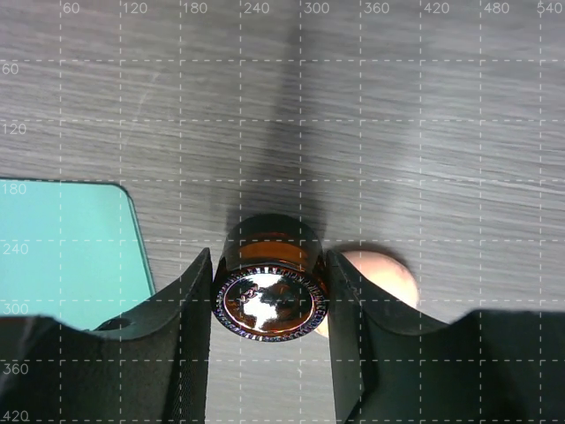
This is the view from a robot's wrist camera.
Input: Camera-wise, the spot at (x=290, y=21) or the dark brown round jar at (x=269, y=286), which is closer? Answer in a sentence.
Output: It looks like the spot at (x=290, y=21) is nearer.
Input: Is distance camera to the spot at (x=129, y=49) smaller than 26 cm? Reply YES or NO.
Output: YES
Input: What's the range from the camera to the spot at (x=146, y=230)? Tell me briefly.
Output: 16.4 cm from the camera.
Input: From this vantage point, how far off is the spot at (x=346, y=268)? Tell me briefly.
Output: Estimated at 12.1 cm.
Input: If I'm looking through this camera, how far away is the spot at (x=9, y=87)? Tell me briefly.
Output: 12.7 cm.
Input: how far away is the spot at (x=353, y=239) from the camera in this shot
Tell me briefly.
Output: Somewhere near 16.0 cm.
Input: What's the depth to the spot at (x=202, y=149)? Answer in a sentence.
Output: That's 13.7 cm.
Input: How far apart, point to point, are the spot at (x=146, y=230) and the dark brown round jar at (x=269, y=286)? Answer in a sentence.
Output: The distance is about 7.1 cm.
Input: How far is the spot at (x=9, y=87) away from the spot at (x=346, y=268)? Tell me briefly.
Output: Looks like 14.0 cm.
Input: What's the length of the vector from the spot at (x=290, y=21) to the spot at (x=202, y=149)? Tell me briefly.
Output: roughly 5.7 cm
